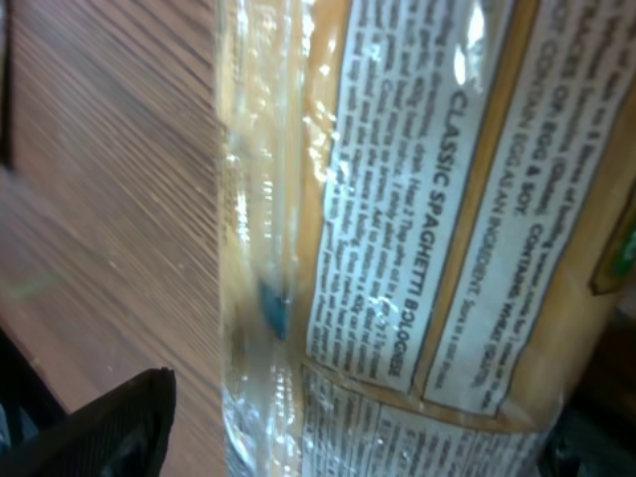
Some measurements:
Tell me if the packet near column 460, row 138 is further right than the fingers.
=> Yes.
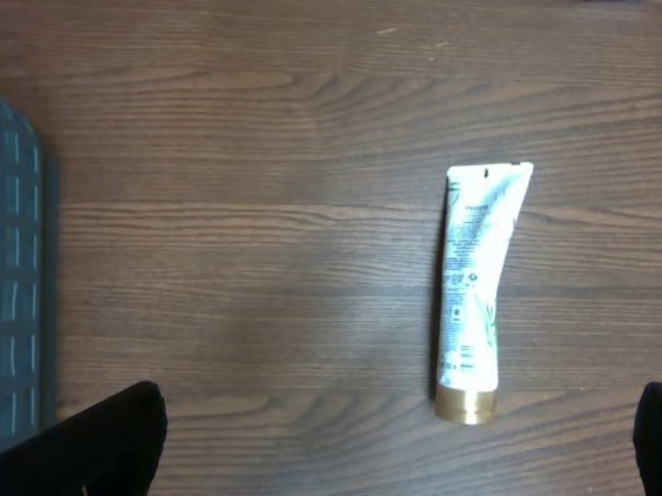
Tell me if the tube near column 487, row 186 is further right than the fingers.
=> Yes.
